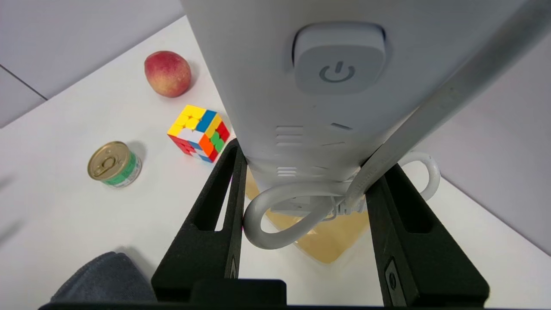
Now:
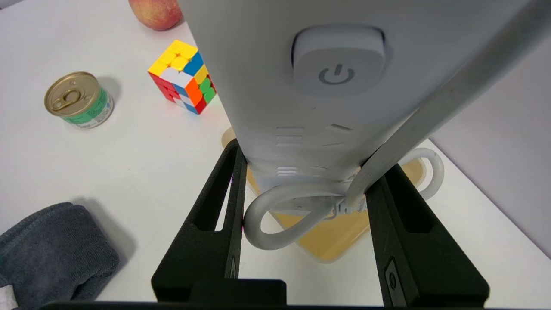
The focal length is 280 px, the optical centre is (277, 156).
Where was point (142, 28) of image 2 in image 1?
[159, 98]
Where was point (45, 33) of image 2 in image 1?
[83, 114]
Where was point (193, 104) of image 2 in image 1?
[206, 155]
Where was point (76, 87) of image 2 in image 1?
[111, 154]
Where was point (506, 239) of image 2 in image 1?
[494, 236]
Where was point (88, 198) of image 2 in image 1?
[127, 247]
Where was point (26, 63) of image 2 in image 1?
[70, 140]
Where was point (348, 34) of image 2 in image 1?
on the gripper
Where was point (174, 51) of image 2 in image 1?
[187, 114]
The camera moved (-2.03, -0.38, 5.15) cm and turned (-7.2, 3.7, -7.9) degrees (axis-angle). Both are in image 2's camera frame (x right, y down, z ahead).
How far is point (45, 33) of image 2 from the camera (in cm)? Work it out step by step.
In image 1: (83, 114)
Lens distortion: small
Without the rotation = (83, 114) rotated by (7.2, -3.7, 7.9) degrees = (58, 44)
Disparity in x = 58 − 45 = 13 px
Pixels from centre = 58 − 277 = -219 px
Depth = (focal length × move right − pixels from centre × move ahead) / disparity = (280 × (-2.03) − (-219) × 5.15) / 13 = (-568.4 − (-1127.85)) / 13 = 559.45 / 13 = 43.0 cm
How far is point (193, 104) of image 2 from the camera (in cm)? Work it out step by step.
In image 1: (206, 155)
Lens distortion: small
Without the rotation = (206, 155) rotated by (7.2, -3.7, 7.9) degrees = (189, 108)
Disparity in x = 189 − 193 = -4 px, too small to triangulate
Estimated depth ≈ 33.3 cm
